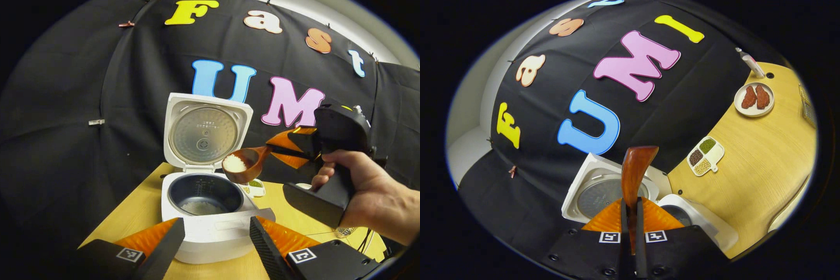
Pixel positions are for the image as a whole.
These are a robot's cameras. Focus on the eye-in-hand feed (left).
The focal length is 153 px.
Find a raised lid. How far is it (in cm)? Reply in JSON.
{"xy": [205, 133], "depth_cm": 44.0}
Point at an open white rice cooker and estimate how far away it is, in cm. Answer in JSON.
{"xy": [208, 204], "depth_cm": 50.6}
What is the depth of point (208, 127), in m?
0.429
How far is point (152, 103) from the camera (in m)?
0.732
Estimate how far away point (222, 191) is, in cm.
49.5
